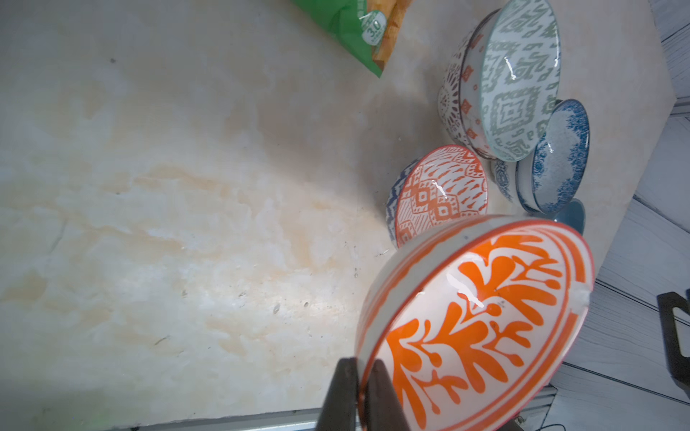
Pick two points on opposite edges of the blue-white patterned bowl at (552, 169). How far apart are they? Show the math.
Physical size ~ 12.3 cm
Edges: (525, 209), (587, 117)
Size in pixels = sqrt((587 - 525)**2 + (209 - 117)**2) = 111 px
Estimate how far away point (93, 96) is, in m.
0.146
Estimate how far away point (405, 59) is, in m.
0.235
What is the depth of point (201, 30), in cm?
16.3
